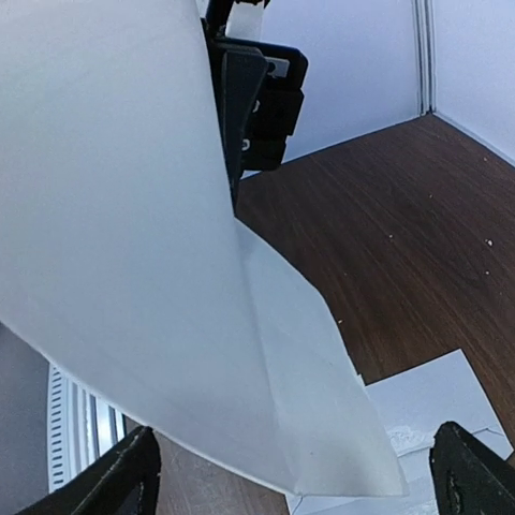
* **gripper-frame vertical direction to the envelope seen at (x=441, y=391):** Down.
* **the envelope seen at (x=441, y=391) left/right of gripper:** Right.
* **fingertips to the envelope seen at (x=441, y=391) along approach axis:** 187 mm.
